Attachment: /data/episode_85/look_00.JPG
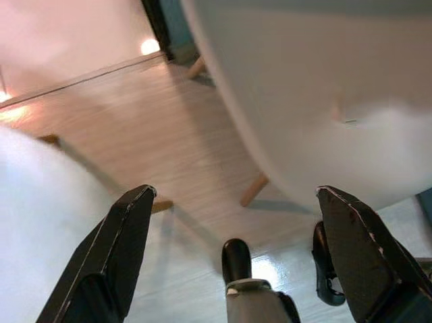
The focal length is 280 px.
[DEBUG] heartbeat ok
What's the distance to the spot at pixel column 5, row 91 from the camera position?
79.1 cm
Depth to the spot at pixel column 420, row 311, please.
6.6 cm
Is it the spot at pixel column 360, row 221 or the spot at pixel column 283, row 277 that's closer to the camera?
the spot at pixel column 360, row 221
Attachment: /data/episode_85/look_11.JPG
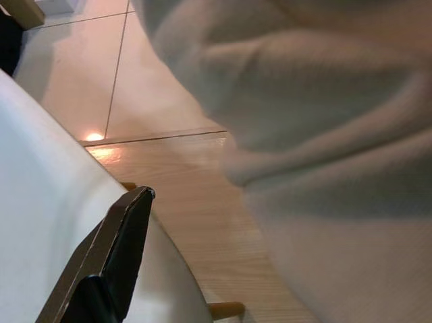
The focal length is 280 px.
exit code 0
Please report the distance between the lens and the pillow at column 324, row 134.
8.4 cm
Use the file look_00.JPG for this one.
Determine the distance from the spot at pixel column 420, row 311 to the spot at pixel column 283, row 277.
72.6 cm
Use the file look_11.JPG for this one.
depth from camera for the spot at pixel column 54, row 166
20.4 cm
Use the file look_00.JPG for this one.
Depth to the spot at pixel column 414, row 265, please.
6.8 cm
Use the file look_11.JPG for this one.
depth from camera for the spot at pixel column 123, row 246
8.1 cm
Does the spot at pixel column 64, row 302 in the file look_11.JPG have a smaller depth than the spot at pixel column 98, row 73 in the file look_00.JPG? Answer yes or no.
yes
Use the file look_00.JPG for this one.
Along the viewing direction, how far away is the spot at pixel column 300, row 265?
73.3 cm
